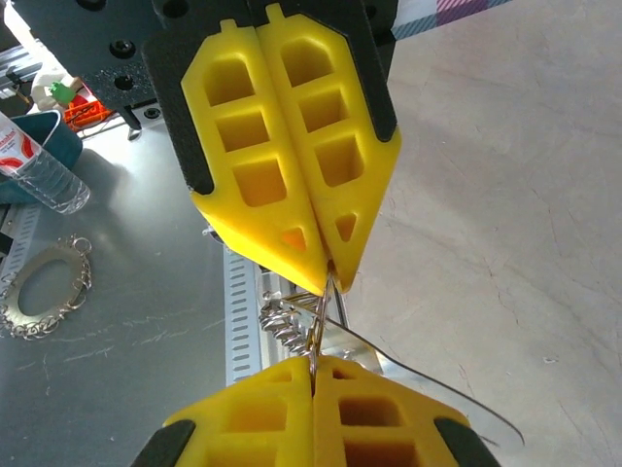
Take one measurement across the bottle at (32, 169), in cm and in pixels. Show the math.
Real size ≈ 6.2 cm
Endpoints: (19, 185), (48, 152)
Size in the image = √((48 - 19)² + (185 - 152)²) = 44 px
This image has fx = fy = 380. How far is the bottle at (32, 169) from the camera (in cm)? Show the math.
Depth = focal length × real size / size in the image = 380 × 6.2 / 44 = 53.5 cm
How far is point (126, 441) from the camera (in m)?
0.392
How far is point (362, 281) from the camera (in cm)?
41.2
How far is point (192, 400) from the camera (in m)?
0.395
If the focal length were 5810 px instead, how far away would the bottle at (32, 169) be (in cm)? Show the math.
Depth = focal length × real size / size in the image = 5810 × 6.2 / 44 = 818.7 cm
